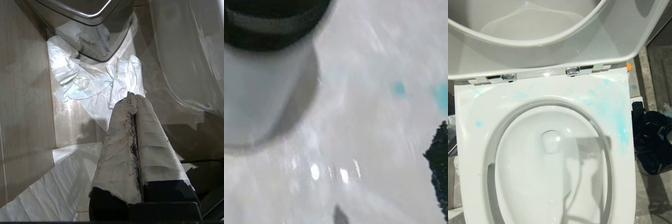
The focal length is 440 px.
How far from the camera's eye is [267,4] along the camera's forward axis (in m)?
0.140

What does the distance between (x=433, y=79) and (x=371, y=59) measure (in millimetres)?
49

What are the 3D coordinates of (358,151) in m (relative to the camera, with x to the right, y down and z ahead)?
(0.014, 0.028, 0.313)

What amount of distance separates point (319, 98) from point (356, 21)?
71 millimetres

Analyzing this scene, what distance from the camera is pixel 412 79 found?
0.348 m

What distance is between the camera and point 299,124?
30.7cm

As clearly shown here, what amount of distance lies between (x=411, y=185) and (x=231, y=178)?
125 millimetres

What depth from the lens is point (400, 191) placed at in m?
0.312

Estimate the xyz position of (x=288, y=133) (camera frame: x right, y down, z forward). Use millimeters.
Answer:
(-33, 14, 302)

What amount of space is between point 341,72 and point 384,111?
42 millimetres

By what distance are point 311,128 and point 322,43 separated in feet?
0.221

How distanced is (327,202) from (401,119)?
0.084 meters

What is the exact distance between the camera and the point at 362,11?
1.168 feet

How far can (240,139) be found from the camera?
26.4cm

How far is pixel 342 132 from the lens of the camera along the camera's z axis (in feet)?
1.032

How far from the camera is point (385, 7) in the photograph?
36.3cm

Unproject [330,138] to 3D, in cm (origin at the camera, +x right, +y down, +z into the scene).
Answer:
(-0.5, 1.8, 31.0)

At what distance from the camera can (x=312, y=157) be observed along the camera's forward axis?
301mm
